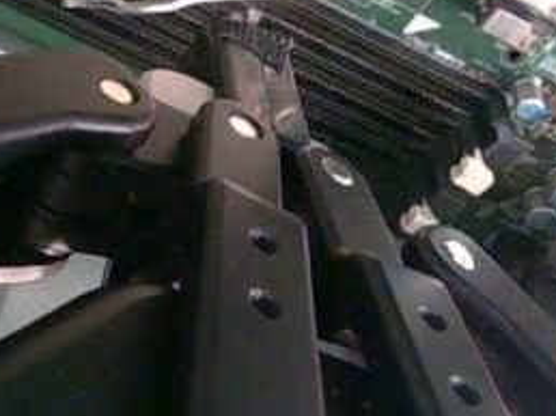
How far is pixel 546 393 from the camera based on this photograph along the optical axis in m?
0.107

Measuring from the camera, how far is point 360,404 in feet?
0.300

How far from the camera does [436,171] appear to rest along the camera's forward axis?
0.214 m

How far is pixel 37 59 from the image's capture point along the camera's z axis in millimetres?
106

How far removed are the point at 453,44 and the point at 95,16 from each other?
0.278 feet

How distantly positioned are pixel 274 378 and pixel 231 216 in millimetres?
23

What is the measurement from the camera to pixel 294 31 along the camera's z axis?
0.652 ft

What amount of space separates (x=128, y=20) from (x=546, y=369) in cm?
12.9

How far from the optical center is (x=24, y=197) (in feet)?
0.339

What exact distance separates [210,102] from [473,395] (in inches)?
2.15

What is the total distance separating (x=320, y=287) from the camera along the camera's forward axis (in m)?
0.110

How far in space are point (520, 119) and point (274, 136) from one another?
0.106 m

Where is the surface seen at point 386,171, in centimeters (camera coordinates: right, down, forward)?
(2.8, -1.0, 22.5)

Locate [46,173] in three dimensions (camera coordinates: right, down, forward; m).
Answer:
(-0.029, -0.004, 0.103)

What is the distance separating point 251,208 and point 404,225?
127 millimetres

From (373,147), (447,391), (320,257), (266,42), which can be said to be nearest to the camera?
(447,391)

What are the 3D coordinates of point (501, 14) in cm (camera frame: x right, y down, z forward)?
(4.8, -4.2, 18.8)

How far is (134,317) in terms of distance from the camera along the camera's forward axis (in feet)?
0.276

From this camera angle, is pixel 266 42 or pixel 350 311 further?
pixel 266 42

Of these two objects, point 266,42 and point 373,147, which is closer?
point 266,42

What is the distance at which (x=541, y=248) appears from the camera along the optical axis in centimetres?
24.9

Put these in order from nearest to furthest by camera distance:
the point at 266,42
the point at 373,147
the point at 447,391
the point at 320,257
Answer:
the point at 447,391
the point at 320,257
the point at 266,42
the point at 373,147
